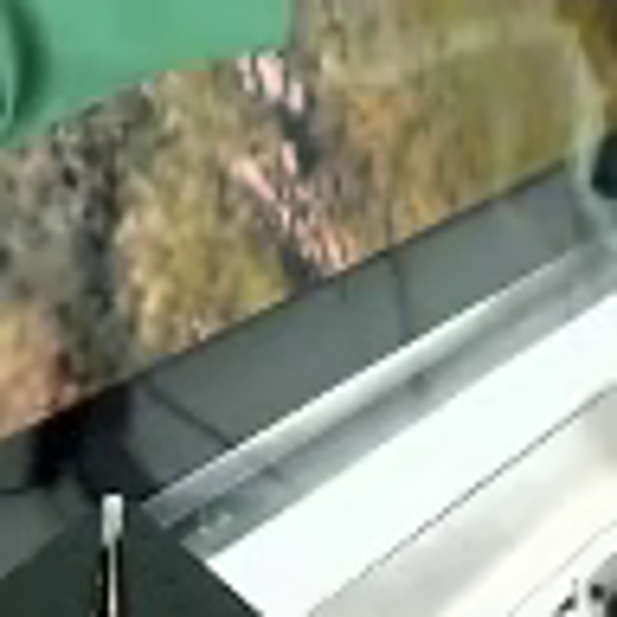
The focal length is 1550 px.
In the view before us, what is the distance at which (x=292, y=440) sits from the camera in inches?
23.55

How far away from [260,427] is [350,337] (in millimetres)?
66

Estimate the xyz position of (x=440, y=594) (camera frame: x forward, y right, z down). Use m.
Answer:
(0.640, 0.053, 0.117)

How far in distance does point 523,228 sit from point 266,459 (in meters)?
0.211

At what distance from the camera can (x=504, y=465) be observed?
0.679 meters

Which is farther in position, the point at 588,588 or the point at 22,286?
the point at 588,588

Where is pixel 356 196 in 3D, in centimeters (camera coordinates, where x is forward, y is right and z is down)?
(63.9, 1.9, -4.6)

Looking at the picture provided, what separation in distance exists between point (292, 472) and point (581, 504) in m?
0.195

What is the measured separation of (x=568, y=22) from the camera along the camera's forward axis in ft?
2.534

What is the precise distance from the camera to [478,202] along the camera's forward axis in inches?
27.90

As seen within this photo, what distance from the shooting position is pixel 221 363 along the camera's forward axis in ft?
1.877

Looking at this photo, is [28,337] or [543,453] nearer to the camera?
[28,337]

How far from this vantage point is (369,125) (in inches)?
25.49

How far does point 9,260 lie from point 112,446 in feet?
0.253

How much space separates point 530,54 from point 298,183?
0.608 ft

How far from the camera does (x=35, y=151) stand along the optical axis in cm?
50.5

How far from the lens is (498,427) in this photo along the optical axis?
2.223ft

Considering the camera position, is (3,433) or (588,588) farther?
(588,588)

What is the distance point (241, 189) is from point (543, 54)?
0.229 metres

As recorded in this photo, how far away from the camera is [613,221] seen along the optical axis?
798 mm

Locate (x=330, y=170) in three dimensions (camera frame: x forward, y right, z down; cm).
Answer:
(62.7, 0.9, -5.5)
